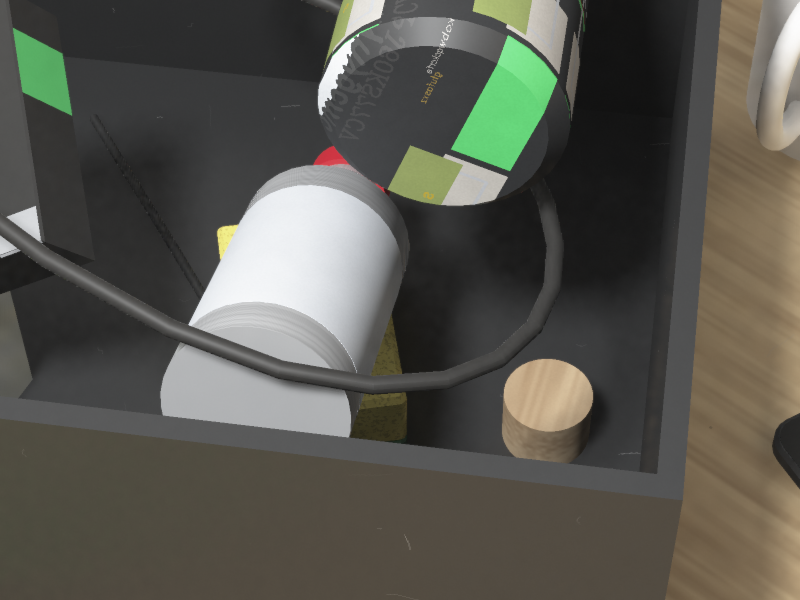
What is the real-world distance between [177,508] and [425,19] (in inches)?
6.29

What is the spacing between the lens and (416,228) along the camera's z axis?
0.811m

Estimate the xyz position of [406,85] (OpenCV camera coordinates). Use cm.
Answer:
(0.2, -6.4, 62.2)

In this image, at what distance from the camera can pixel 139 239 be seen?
0.809 metres

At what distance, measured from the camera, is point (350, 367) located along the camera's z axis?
24.69 inches

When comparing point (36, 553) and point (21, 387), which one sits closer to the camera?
point (36, 553)

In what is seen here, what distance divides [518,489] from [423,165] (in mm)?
140

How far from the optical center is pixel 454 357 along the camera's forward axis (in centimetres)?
77.2

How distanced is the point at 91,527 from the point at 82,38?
324 mm

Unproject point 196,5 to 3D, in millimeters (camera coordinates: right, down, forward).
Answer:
(-82, -119, 836)

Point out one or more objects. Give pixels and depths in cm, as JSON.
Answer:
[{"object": "cylinder", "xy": [547, 411], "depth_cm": 72.9}]

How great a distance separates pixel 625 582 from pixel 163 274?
0.287m

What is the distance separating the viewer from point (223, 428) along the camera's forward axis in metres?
0.551

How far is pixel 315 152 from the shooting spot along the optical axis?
2.743 feet

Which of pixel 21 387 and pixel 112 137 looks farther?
pixel 112 137

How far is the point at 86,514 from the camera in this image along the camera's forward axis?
586 mm

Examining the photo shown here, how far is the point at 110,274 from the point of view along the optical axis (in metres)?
0.798

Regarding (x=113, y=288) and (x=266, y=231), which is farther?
(x=266, y=231)
